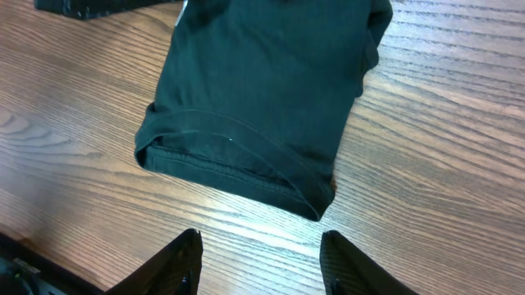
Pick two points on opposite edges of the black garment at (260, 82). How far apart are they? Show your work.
Physical span ≈ 15.6 cm
Opposite edges: (168, 54), (348, 109)
Span in pixels = sqrt((348 - 168)^2 + (109 - 54)^2) = 188 px
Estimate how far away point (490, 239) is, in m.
0.205
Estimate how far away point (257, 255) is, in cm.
27.4
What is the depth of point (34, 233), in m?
0.384
